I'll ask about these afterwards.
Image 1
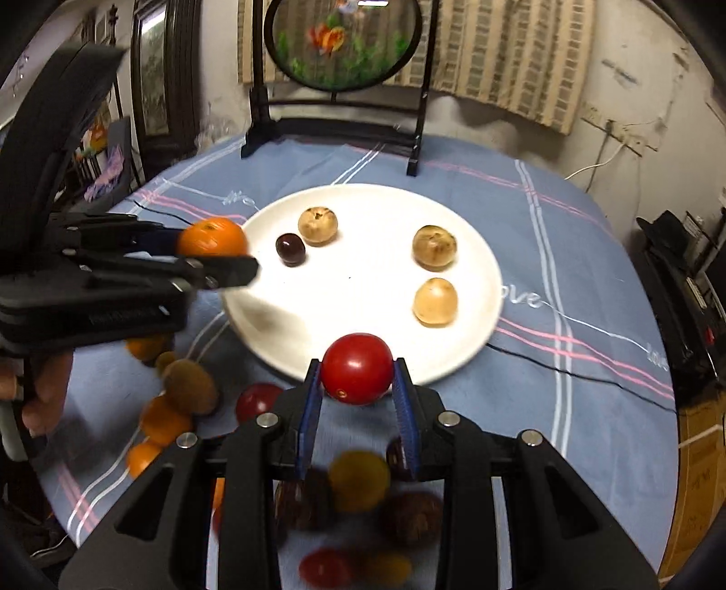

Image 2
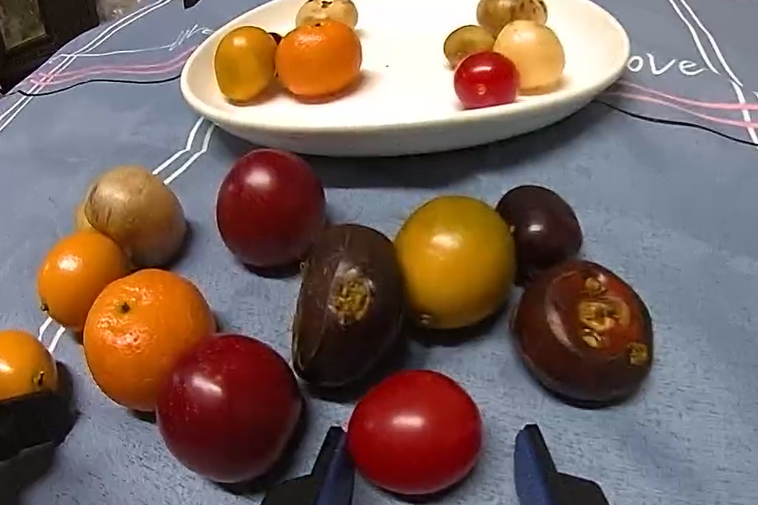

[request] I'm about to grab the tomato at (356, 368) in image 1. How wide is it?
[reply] 1.2 in
